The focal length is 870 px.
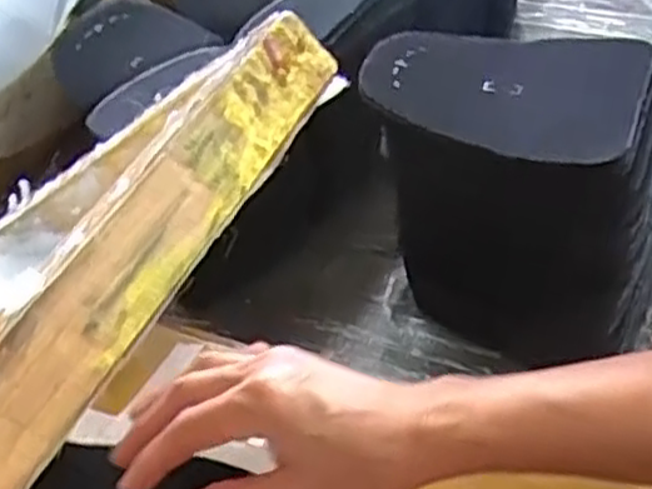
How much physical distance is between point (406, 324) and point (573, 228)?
147mm

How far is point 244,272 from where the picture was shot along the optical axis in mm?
602

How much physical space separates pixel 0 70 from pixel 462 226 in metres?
0.37

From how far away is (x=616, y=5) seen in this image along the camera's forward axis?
77.5cm

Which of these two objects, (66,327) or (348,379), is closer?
(66,327)

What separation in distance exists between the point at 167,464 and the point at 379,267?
0.802ft

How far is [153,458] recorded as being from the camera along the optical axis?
0.38m

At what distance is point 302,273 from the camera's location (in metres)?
0.60

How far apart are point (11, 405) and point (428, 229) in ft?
1.03

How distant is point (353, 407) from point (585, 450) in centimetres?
9.8

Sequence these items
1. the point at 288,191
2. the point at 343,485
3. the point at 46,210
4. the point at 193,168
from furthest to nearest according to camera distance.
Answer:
the point at 288,191
the point at 46,210
the point at 343,485
the point at 193,168

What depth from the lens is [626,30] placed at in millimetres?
759

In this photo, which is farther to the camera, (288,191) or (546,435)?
(288,191)

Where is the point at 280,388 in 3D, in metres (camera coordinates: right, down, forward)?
(-0.019, 0.060, 0.364)

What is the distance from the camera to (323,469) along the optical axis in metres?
0.36

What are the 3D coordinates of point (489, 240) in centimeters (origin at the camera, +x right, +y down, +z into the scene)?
(9.0, -0.2, 47.8)

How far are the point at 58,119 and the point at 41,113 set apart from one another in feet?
0.04

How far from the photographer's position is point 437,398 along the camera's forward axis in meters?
0.38

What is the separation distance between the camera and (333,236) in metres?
0.60

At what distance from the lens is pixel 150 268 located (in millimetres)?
255

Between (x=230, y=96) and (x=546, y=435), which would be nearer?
(x=230, y=96)

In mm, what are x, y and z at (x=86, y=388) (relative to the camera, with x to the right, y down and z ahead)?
(-63, 38, 233)

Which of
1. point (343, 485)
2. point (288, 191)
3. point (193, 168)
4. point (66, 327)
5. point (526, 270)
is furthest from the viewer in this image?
point (288, 191)
